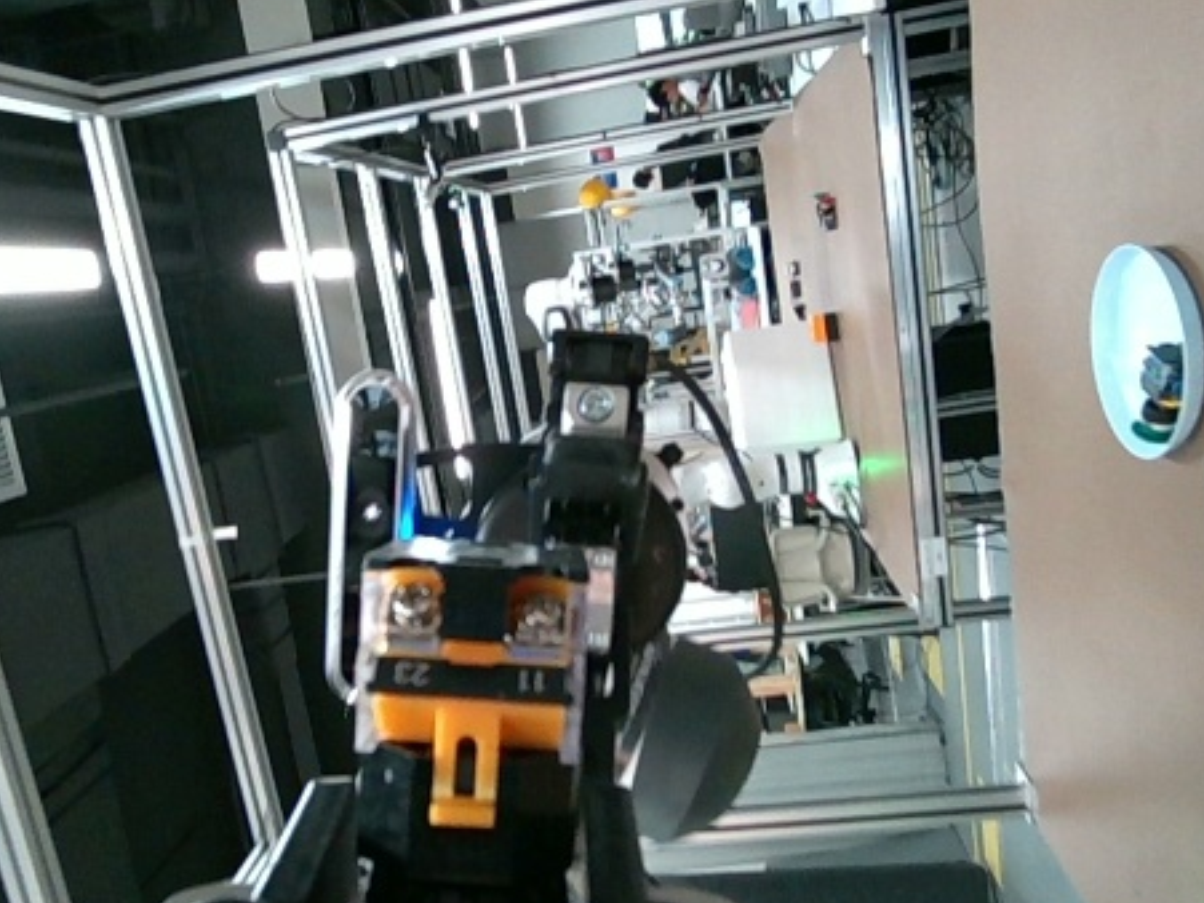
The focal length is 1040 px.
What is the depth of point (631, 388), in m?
0.398
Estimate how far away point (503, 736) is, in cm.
13.3
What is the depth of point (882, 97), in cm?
197.0
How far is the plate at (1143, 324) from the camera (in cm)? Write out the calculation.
Physical size ≈ 18.0 cm
Opposite edges: (1147, 247), (1147, 458)
Size in the image = 458 - 247 = 211 px
Depth = focal length · physical size / size in the image = 1040 · 18.0 / 211 = 88.7 cm
